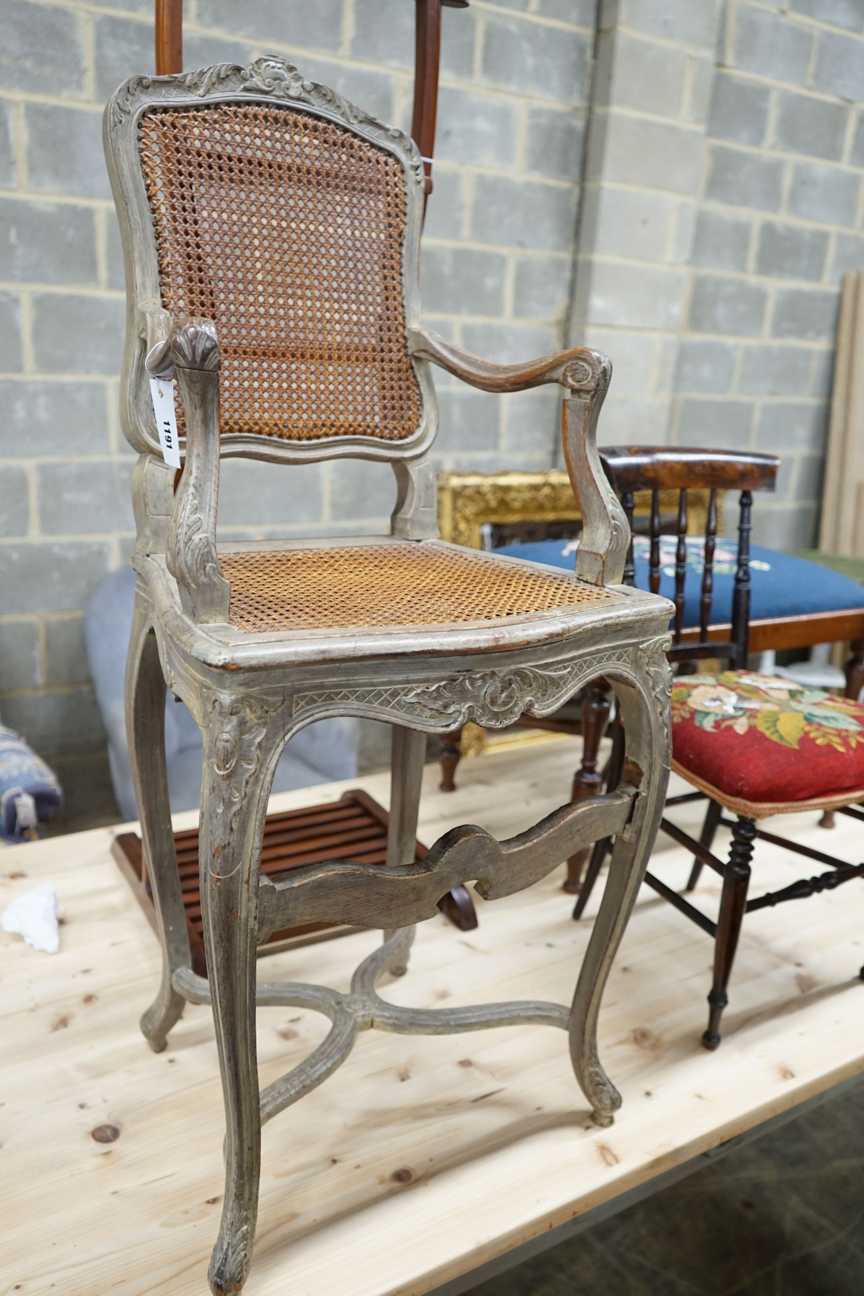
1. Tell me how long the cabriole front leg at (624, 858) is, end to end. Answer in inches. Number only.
17.5
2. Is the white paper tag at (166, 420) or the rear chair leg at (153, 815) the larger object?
rear chair leg
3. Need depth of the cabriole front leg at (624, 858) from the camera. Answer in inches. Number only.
45.1
